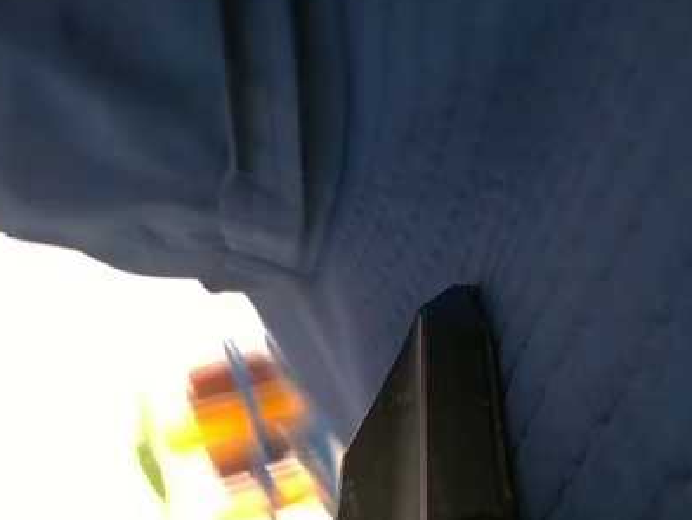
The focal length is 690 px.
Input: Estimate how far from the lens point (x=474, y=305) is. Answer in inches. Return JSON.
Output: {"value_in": 3}
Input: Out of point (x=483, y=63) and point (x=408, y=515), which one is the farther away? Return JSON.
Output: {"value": "point (x=483, y=63)"}
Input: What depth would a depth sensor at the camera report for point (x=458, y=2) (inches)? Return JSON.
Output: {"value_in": 3}
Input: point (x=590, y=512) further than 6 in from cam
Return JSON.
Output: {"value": false}
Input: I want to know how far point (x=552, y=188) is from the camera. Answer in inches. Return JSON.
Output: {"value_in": 3}
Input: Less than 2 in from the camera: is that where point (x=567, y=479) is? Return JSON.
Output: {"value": false}
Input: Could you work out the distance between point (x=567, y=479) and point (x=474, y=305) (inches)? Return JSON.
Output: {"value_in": 1}
